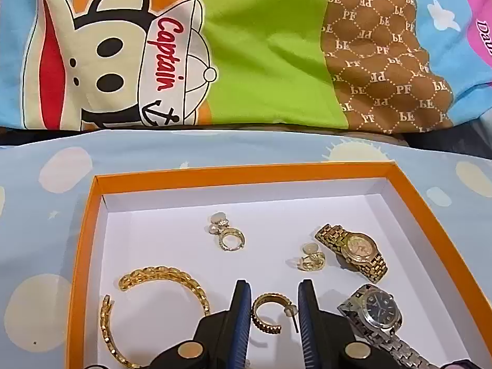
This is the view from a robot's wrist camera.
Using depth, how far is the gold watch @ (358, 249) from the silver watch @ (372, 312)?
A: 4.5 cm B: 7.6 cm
A
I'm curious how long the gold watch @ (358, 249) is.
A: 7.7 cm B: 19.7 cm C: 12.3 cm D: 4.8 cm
D
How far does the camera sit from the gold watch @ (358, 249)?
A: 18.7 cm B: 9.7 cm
A
